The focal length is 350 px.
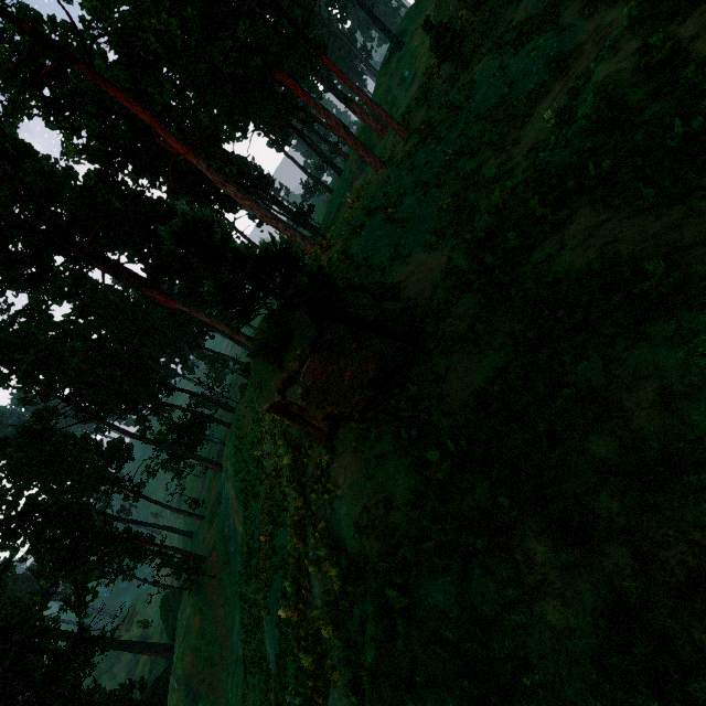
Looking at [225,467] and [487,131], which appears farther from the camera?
[225,467]

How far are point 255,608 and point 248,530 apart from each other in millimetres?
5842

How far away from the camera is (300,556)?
10.8m

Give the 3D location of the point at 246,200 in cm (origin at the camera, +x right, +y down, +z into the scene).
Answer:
(-590, -847, 1956)

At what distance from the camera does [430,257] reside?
41.2 feet

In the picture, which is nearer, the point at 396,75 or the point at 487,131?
the point at 487,131

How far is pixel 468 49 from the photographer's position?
22.2 meters

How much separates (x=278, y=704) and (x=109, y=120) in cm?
3805

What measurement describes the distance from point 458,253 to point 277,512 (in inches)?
799

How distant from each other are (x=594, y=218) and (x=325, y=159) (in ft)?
204

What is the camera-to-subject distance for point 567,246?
746cm

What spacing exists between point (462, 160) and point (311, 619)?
61.9ft

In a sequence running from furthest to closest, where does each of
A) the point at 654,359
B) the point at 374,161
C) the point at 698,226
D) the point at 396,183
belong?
the point at 374,161 > the point at 396,183 > the point at 698,226 > the point at 654,359

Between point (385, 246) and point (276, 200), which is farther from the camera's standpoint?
point (276, 200)

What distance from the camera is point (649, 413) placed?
4.43 meters

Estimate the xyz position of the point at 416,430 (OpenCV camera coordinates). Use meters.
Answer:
(1.36, 1.67, 7.59)

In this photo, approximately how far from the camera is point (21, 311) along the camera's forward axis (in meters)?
47.9

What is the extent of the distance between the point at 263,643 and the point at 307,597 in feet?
71.2

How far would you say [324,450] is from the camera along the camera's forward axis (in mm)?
9109

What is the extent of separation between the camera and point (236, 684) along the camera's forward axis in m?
29.7

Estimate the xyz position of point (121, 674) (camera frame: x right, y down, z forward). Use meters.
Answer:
(-51.43, 71.57, 78.56)

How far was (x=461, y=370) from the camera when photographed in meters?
8.04

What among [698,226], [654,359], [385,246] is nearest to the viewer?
[654,359]
